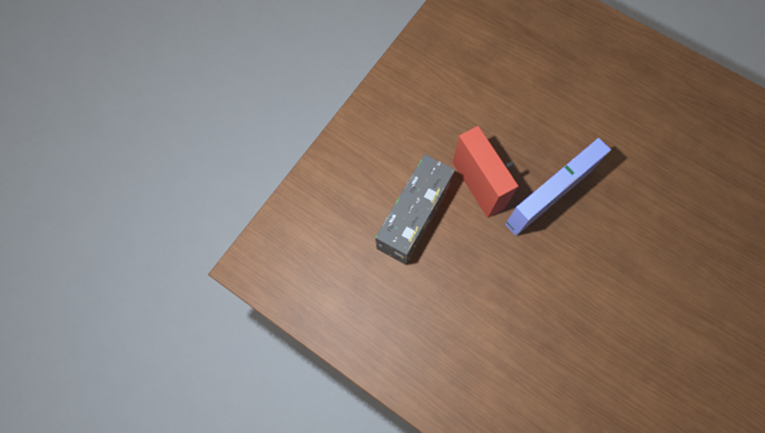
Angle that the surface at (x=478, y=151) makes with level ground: 0°
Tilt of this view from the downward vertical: 17°
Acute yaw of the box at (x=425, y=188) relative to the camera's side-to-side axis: 60°
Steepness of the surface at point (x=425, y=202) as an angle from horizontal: 0°
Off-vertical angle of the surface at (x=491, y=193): 1°
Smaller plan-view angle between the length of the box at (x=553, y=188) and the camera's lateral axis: 40°
